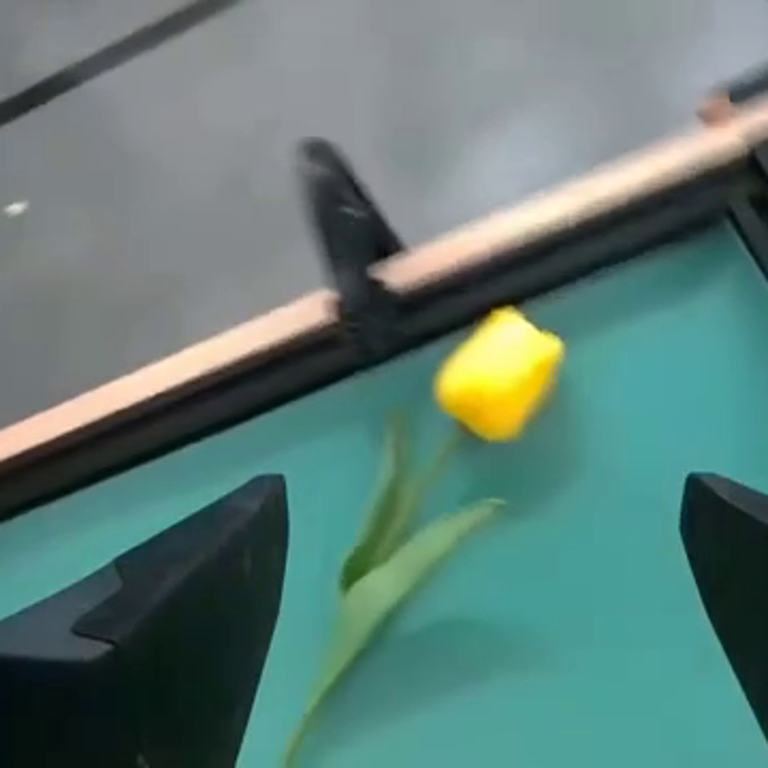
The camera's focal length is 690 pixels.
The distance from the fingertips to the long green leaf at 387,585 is 14 centimeters.
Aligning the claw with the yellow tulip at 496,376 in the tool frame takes 1 centimeter right and 3 centimeters down.
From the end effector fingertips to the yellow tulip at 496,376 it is 14 centimeters.
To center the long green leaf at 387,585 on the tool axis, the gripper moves 3 centimeters left and 9 centimeters down.
